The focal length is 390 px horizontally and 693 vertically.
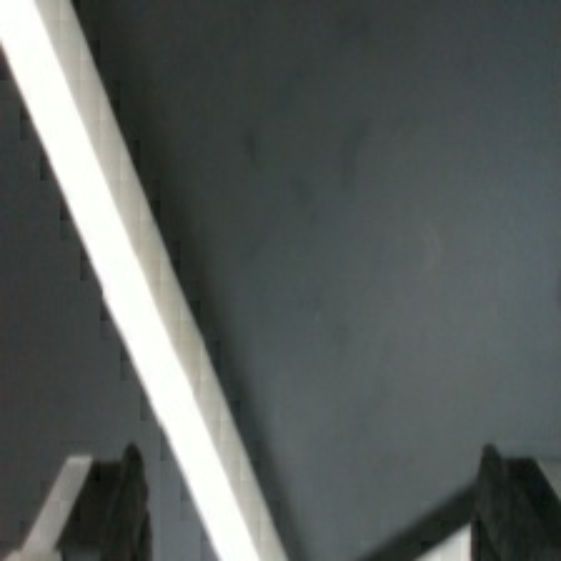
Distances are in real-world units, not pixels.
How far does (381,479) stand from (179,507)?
0.437 feet

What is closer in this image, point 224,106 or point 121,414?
point 224,106

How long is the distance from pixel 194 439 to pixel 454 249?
0.527 feet

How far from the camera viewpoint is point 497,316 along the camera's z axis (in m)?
0.229

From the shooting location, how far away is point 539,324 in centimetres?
22.9

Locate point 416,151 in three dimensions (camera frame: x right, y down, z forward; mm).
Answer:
(70, -37, 209)

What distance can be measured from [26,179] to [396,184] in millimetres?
200

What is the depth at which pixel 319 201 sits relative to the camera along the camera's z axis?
21.6cm

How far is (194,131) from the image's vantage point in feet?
0.683

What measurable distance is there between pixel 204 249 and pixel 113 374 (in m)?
0.075

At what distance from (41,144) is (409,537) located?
0.846 ft

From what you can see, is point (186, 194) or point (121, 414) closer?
point (186, 194)

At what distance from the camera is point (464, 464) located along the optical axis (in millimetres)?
251

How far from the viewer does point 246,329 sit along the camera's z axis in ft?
0.764

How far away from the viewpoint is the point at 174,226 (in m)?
0.220

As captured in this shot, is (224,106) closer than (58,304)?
Yes

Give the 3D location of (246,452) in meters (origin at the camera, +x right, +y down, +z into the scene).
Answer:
(-0.024, 0.063, 0.250)

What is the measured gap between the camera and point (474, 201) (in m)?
0.214

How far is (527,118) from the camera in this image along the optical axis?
20.4 centimetres

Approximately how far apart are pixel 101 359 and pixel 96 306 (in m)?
0.020

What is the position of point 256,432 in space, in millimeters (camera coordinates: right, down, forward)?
(-17, 55, 247)
